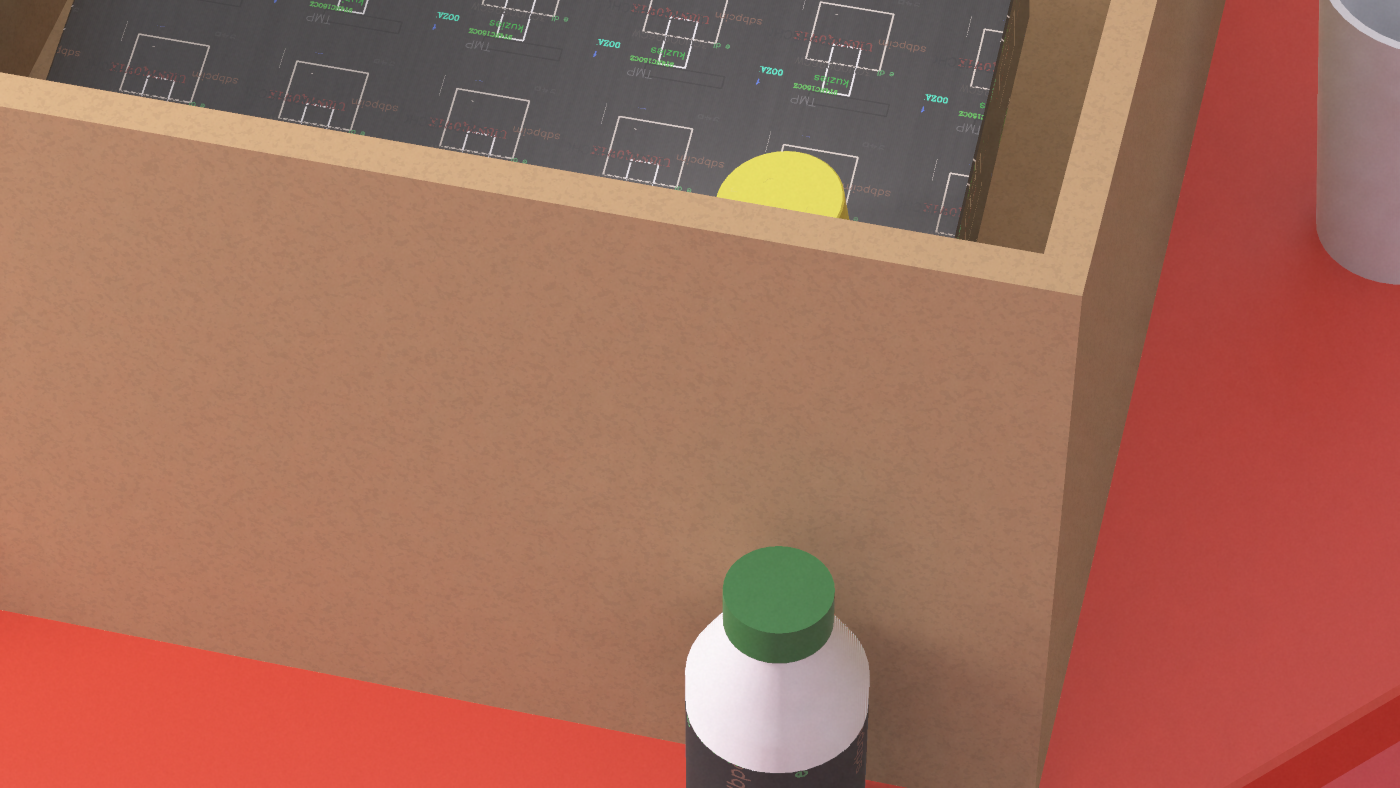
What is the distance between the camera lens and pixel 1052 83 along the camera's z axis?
140.3 centimetres

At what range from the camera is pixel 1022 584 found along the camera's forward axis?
1.130 metres

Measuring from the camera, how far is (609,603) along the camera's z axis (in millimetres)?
1181

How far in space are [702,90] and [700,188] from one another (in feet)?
0.114

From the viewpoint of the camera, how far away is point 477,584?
119.0 cm

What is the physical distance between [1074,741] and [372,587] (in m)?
0.211

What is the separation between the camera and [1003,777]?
1197 millimetres

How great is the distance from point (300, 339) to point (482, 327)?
0.182 ft

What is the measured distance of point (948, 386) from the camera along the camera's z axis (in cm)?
107.8

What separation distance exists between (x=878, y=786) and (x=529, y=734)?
10.4 cm

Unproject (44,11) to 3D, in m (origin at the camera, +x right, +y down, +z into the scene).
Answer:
(-0.223, -0.130, 1.411)

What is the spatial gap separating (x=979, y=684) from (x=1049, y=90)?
0.983 ft

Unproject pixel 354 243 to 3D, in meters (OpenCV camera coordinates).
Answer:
(-0.091, -0.040, 1.094)

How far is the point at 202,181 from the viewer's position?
1090mm

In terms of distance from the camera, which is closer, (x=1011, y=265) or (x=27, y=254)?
(x=1011, y=265)

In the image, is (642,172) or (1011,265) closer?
(1011,265)

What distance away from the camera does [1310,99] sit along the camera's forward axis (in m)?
1.402

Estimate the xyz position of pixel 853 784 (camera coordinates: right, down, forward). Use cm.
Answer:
(4.3, 10.8, 115.1)

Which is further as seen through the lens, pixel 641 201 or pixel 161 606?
pixel 161 606

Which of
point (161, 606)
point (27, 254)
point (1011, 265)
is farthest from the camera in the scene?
point (161, 606)

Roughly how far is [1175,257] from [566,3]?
218 mm

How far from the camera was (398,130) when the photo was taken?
4.221 ft

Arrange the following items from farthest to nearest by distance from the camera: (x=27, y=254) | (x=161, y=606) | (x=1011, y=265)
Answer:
(x=161, y=606), (x=27, y=254), (x=1011, y=265)
